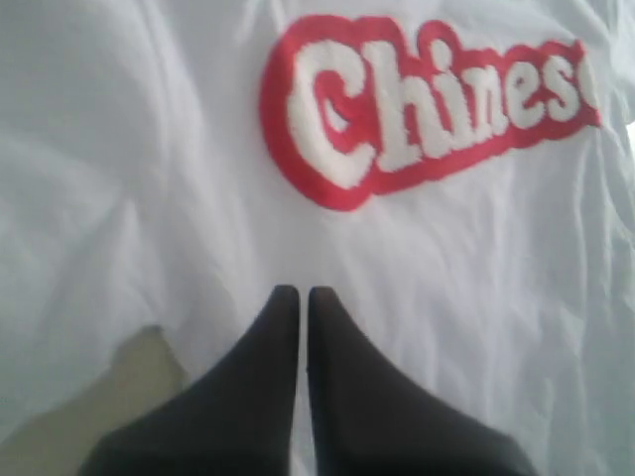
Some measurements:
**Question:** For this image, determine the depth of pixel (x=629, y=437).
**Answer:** Around 40.6 cm.

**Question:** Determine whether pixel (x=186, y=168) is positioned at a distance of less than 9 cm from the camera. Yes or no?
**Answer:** No.

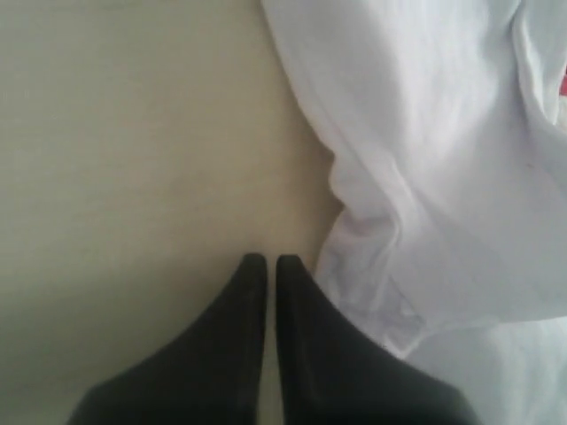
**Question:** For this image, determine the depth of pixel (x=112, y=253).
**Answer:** Around 10.9 cm.

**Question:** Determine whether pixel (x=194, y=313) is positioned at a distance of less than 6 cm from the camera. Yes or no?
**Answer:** No.

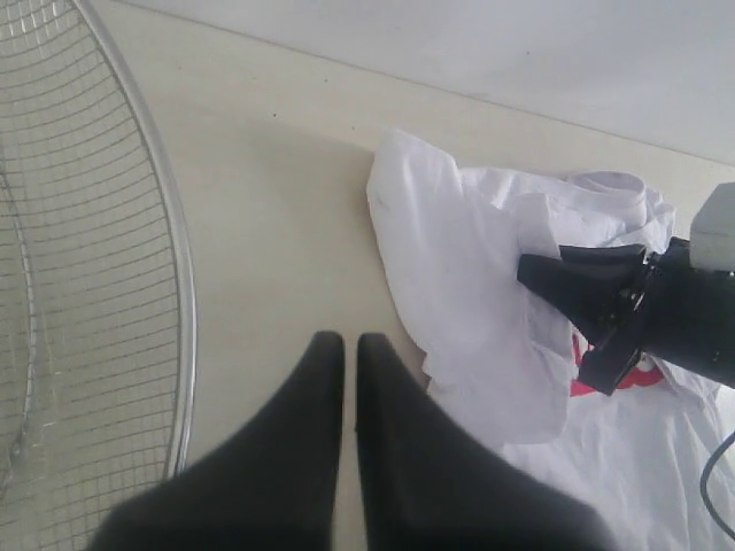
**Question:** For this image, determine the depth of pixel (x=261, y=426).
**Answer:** Around 7.7 cm.

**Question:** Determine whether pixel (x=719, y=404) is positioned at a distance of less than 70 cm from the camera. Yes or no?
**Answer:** Yes.

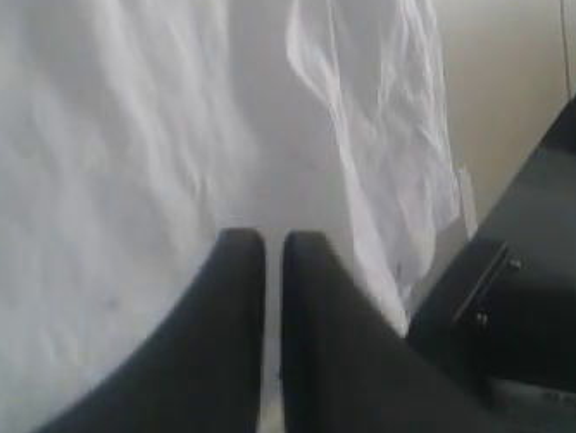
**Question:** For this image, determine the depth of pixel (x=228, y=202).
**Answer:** Around 34.7 cm.

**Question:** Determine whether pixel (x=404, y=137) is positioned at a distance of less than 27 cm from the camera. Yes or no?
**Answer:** No.

